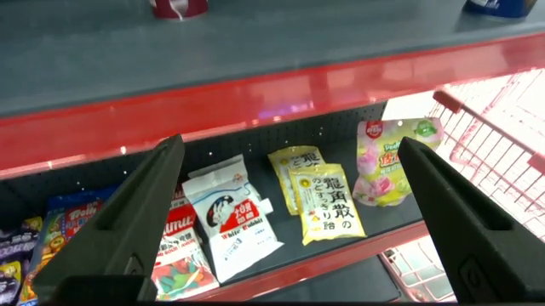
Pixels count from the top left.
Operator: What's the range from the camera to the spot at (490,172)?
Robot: 21.1 in
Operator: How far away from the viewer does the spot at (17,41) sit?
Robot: 10.9 in
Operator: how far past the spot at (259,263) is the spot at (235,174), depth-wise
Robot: 3.1 in
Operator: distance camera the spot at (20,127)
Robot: 7.3 in
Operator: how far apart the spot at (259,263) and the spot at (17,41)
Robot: 18.1 in
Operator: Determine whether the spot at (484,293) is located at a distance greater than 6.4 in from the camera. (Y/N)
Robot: N
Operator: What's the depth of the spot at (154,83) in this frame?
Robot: 8.1 in
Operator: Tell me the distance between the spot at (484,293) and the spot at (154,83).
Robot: 8.5 in
